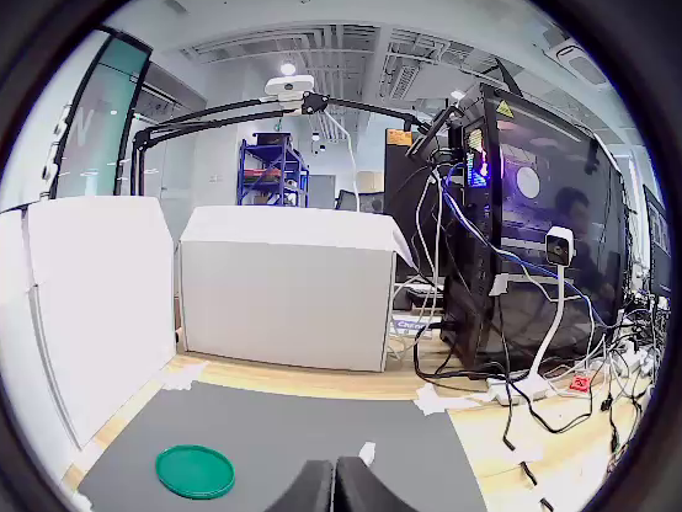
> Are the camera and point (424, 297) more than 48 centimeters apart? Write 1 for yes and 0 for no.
1
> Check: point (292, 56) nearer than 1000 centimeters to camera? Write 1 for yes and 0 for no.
1
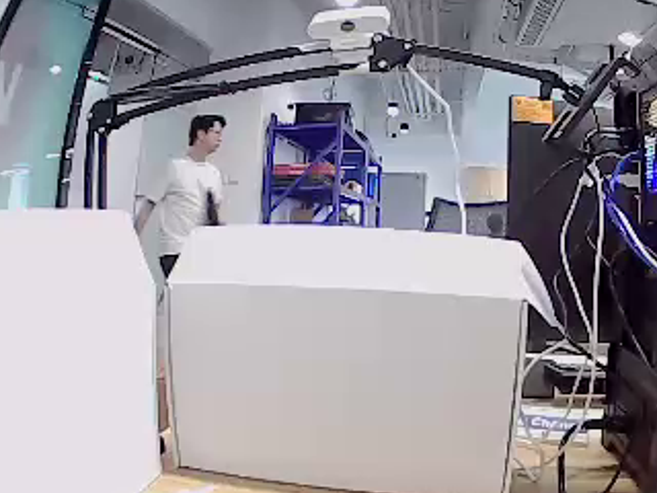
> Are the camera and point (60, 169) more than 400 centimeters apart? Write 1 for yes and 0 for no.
0
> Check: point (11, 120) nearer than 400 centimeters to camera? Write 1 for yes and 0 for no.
1
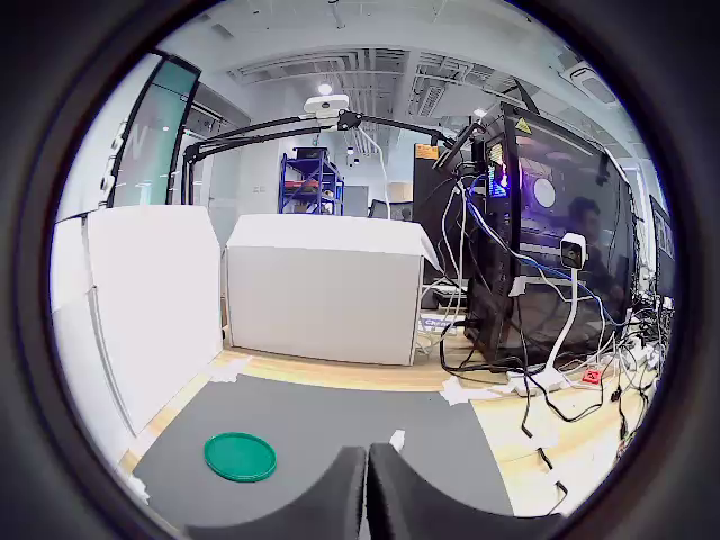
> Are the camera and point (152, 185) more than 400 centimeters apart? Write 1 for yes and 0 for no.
0
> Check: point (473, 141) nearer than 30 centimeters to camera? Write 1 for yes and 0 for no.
0
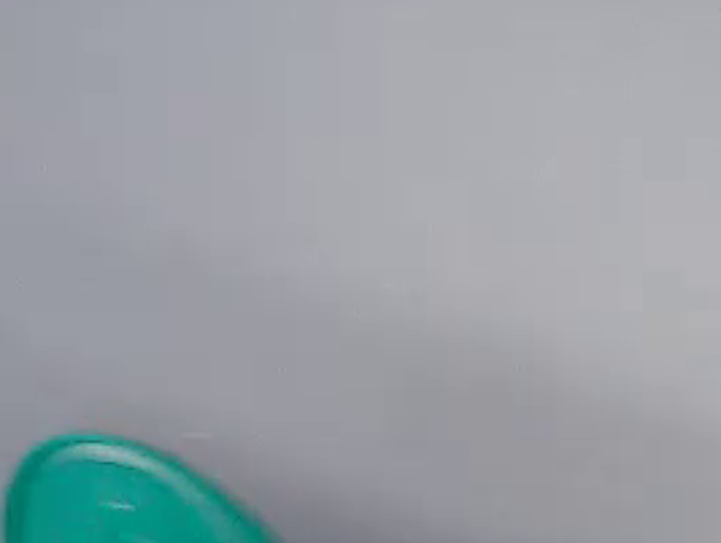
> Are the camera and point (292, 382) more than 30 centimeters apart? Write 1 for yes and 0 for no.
0
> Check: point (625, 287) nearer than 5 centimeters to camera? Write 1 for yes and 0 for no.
0
